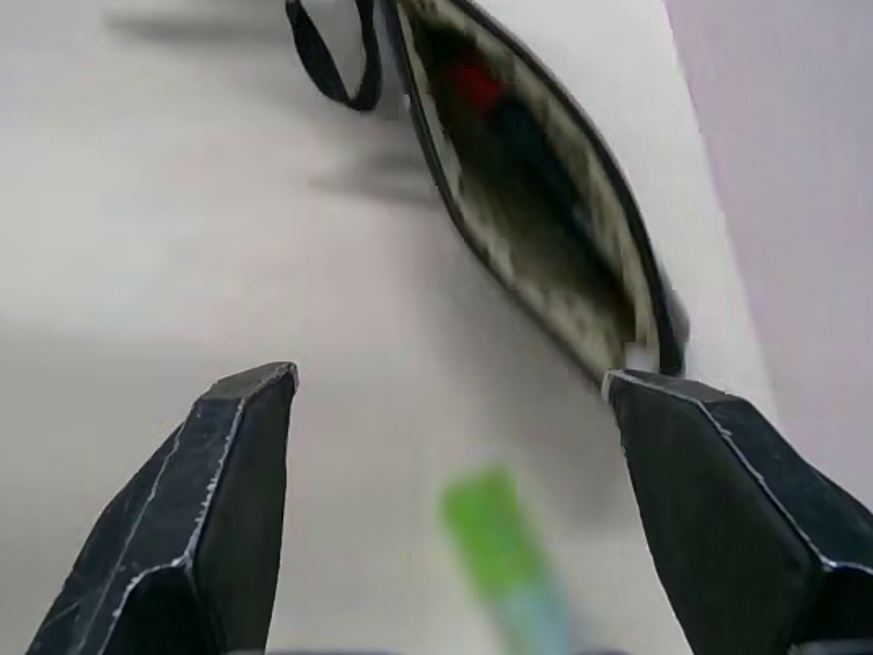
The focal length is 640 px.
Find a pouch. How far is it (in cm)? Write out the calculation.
Location: (450, 51)
Edges: (439, 191), (556, 82)
Size in the image = √((556 - 439)² + (191 - 82)²) = 160 px
True size ≈ 5.0 cm
Distance = focal length × true size / size in the image = 640 × 5.0 / 160 = 20.0 cm
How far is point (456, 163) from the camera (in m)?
0.20
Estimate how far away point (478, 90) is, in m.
0.20
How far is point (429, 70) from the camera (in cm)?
20.0
